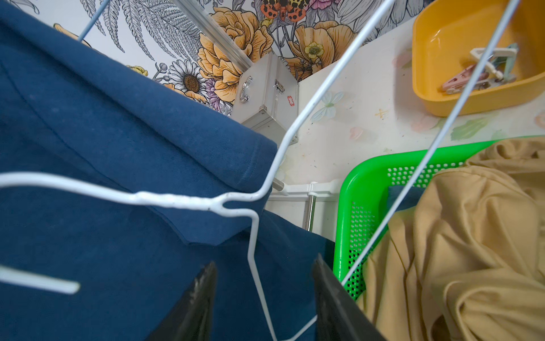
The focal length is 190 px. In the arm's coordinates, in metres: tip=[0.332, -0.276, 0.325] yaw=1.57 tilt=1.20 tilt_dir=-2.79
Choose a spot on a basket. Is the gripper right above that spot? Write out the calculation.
Basket: pixel (387, 171)
Going straight down, the gripper lands at: (389, 290)
Offset right in the image: about 0.043 m
Offset up in the image: about 0.155 m
Image right, in the arm's axes = (cos(yaw), sin(yaw)) = (cos(1.57), sin(1.57)) = (0.001, 1.000)
Image up, in the arm's axes = (-sin(yaw), cos(yaw)) = (-1.000, 0.001)
Move = offset right * image right + offset up * image up = 0.043 * (0.001, 1.000) + 0.155 * (-1.000, 0.001) = (-0.155, 0.043) m
New position = tip + move = (0.332, -0.276) + (-0.155, 0.043) = (0.177, -0.233) m
Length of the move = sqrt((-0.155)^2 + 0.043^2) = 0.161 m
Lined up (within 0.02 m)? 0.161 >= 0.02, so no
